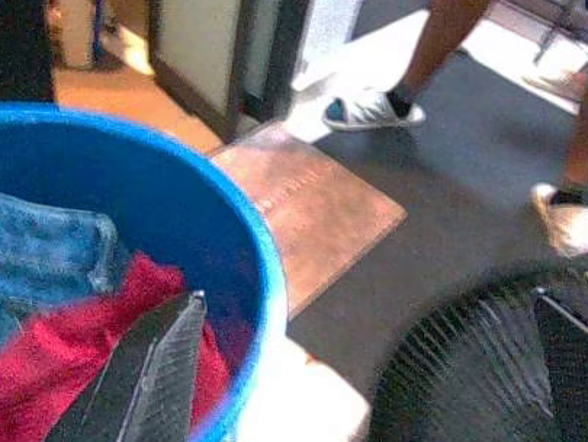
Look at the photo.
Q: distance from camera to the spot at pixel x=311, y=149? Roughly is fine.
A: About 1.32 m.
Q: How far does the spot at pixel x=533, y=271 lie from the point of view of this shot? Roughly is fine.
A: About 0.35 m.
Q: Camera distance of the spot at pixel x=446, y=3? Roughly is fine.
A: About 1.20 m.
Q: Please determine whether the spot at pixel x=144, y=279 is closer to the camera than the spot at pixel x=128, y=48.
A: Yes.
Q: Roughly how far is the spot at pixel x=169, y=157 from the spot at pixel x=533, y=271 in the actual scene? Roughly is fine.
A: About 0.26 m.
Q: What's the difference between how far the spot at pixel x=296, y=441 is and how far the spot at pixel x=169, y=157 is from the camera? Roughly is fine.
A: About 0.18 m.
